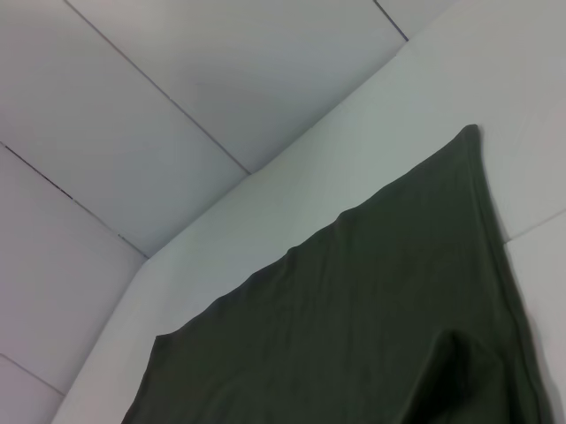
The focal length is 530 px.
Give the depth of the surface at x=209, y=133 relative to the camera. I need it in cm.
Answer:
106.9 centimeters
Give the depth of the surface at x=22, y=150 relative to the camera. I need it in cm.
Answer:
119.9 centimeters
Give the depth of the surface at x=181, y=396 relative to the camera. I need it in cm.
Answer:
60.9 centimeters
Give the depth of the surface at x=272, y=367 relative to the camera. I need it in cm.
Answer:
50.0 centimeters
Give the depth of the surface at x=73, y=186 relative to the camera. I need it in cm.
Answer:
123.4 centimeters
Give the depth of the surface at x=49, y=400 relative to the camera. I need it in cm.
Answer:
99.1 centimeters
